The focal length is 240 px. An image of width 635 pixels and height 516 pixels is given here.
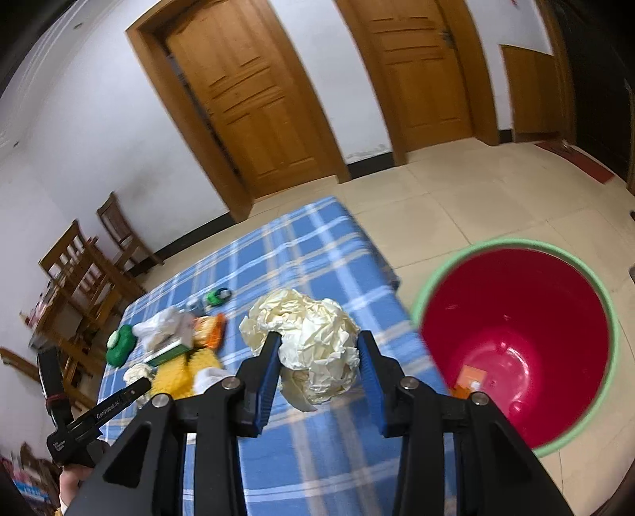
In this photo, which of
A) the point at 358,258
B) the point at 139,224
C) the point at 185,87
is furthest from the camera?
the point at 139,224

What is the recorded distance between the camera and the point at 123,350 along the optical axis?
32.5 cm

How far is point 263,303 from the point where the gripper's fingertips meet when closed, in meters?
0.038

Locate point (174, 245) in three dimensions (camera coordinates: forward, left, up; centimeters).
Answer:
(206.3, 139.3, 29.0)

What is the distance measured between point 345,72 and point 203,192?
138.9 centimetres

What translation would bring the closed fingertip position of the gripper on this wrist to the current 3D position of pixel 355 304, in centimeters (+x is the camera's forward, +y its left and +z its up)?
(10.7, -3.6, 0.9)

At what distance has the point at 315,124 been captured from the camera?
1.406 m

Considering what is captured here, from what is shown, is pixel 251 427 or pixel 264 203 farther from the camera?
pixel 264 203

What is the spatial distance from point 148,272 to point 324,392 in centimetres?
277.1

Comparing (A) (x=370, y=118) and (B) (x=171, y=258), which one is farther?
(B) (x=171, y=258)

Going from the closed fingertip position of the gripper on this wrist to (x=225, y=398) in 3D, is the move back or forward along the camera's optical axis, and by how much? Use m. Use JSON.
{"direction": "back", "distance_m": 0.063}

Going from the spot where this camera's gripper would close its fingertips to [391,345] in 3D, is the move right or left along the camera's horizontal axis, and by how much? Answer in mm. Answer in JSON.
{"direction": "right", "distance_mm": 60}

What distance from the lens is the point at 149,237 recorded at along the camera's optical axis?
6.430ft

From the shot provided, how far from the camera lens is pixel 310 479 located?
0.135 meters

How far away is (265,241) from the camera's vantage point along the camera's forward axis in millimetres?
391

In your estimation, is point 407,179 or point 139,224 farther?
point 139,224

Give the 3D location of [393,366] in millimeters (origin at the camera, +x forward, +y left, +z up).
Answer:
(86, -29, -35)

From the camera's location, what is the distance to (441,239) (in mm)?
995

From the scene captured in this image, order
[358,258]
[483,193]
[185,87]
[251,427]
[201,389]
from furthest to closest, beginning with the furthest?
[185,87], [483,193], [358,258], [201,389], [251,427]

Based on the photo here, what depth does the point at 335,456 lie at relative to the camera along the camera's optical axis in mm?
143

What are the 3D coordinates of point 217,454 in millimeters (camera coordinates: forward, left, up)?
(44, 25, -44)

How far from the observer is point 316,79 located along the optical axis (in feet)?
3.837

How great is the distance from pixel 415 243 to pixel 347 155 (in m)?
0.911

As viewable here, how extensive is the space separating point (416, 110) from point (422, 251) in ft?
4.333

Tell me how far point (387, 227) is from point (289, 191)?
3.552ft

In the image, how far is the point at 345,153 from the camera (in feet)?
5.115

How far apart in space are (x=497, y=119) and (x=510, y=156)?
1.127ft
